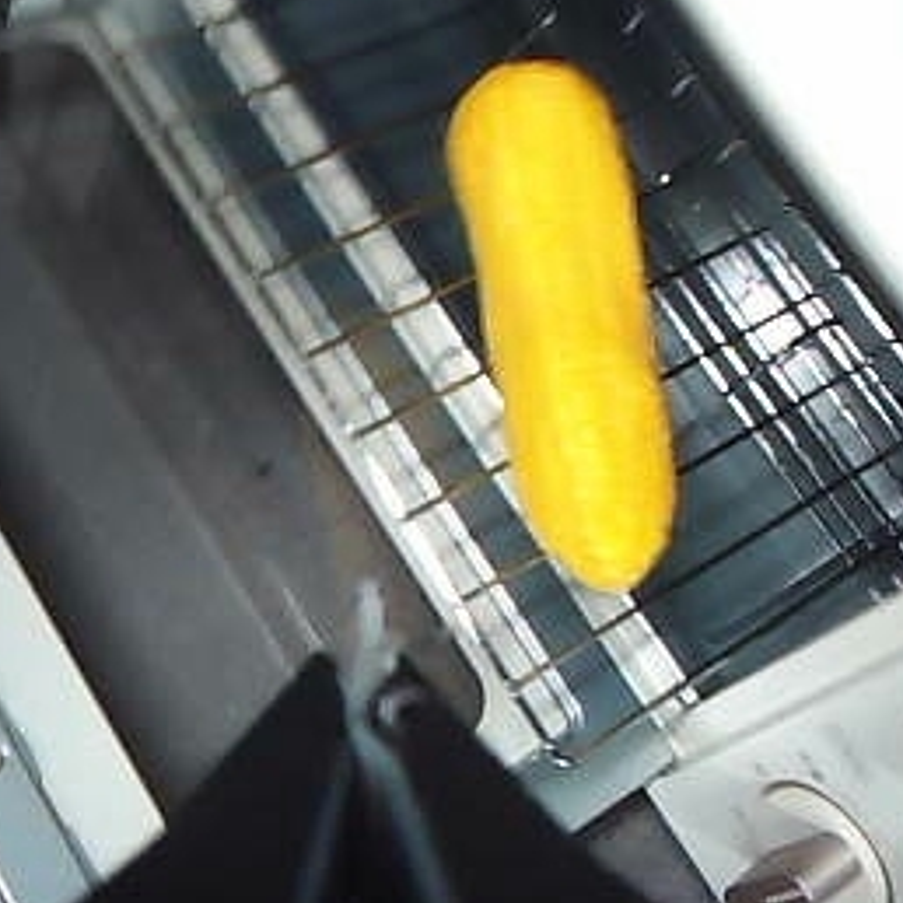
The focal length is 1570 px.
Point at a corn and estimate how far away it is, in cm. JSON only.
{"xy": [565, 320], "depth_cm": 36.5}
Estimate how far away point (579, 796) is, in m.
0.415
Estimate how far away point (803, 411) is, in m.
0.482
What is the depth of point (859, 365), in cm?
48.4
